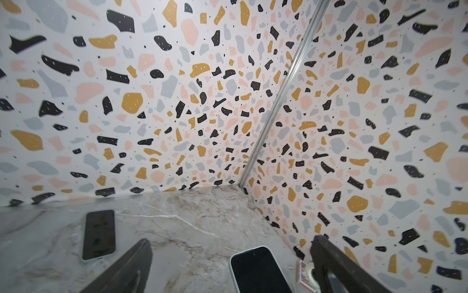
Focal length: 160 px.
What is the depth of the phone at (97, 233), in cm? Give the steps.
Real span ≈ 13.7 cm
Opposite edges: (97, 211), (99, 257)
Span in pixels = √((99 - 97)² + (257 - 211)²) = 46 px
Distance from the camera = focal length × real span / span in pixels = 160 × 13.7 / 46 = 47.7 cm
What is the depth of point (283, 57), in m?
0.74
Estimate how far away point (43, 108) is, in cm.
40.3
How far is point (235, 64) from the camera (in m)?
0.63
